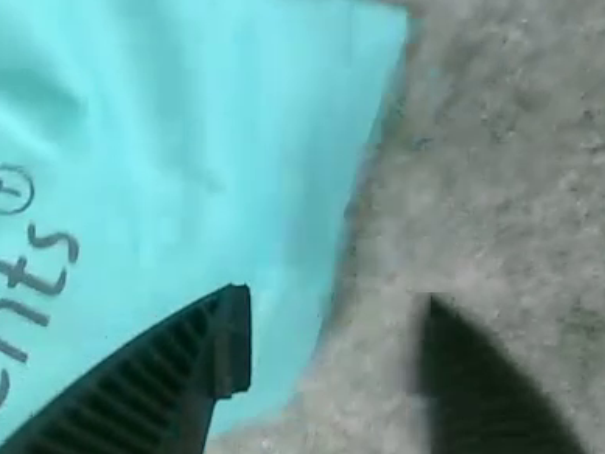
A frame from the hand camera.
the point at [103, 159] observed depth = 14.2 centimetres.
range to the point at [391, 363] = 17.6 centimetres.
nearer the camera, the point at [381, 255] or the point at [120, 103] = The point at [120, 103].
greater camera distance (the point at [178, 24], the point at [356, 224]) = The point at [356, 224].
